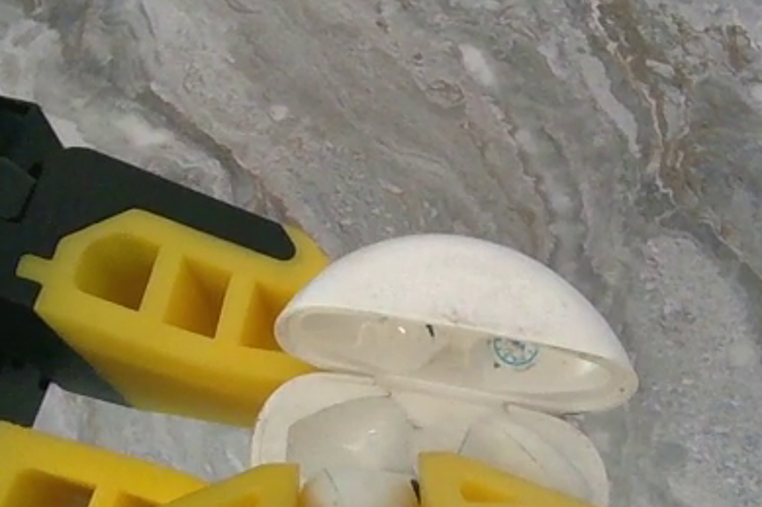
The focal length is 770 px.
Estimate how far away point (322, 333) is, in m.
0.101
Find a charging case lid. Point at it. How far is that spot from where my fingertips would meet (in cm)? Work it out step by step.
Where the fingertips would meet: at (359, 497), depth ≈ 9.3 cm
Charging case lid: at (437, 314), depth ≈ 9.3 cm
Ahead = object depth - fingertip depth = 9.3 - 9.3 = 0.0 cm
Right of the fingertips ≈ 0.9 cm
Down from the fingertips ≈ -2.3 cm
Total distance = √(ahead² + right² + down²) = √(0.0² + 0.9² + (-2.3)²) = 2.5 cm
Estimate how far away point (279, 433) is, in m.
0.102
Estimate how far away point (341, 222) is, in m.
0.394
